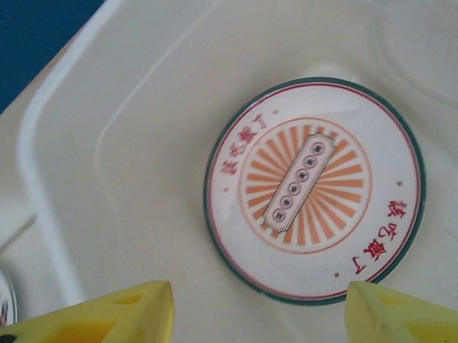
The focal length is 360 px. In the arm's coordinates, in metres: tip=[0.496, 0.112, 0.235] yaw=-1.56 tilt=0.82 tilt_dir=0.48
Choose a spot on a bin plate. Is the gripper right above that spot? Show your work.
Bin plate: at (316, 192)
Where the gripper would land: (376, 275)
Error right in the picture ~ -0.044 m
Error up in the picture ~ 0.068 m
Picture right, in the arm's axes = (cos(yaw), sin(yaw)) = (cos(-1.56), sin(-1.56)) = (0.011, -1.000)
Picture up, in the arm's axes = (-sin(yaw), cos(yaw)) = (1.000, 0.011)
Move = error right * picture right + error up * picture up = -0.044 * (0.011, -1.000) + 0.068 * (1.000, 0.011) = (0.068, 0.045) m
Goal = tip + move = (0.496, 0.112) + (0.068, 0.045) = (0.564, 0.157) m
Distance to move = sqrt(0.068**2 + 0.045**2) = 0.082 m
Lined up (within 0.02 m)? 0.082 >= 0.02, so no
